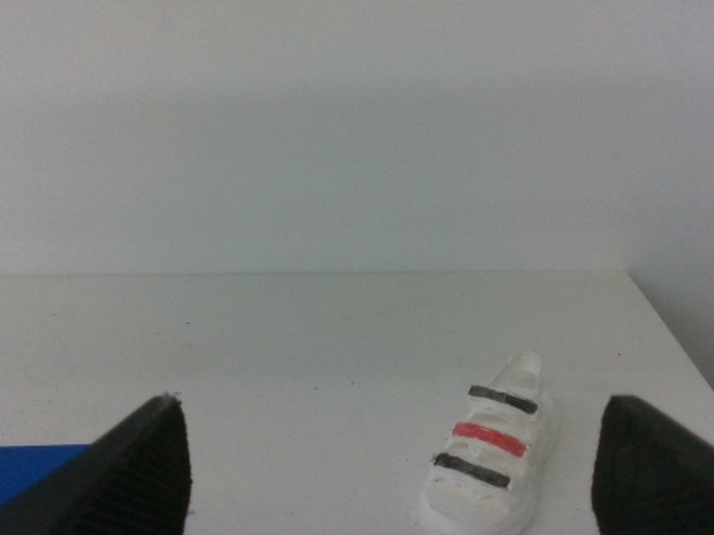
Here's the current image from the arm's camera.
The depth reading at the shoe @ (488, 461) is 33.6 centimetres.
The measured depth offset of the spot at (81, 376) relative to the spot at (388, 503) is 13.4 centimetres.
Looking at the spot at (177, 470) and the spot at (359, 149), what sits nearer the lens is the spot at (177, 470).
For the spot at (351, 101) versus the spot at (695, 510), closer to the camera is the spot at (695, 510).
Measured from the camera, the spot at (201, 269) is 67.1 centimetres away.
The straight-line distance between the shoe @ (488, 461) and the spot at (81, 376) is 31.7 centimetres.
